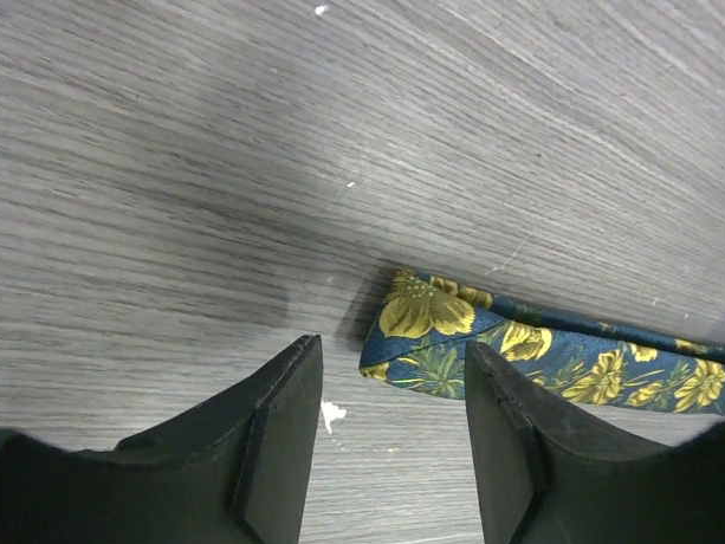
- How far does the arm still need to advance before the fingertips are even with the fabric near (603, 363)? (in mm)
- 33 mm.
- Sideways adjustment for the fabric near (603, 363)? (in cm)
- Right 9.0 cm.
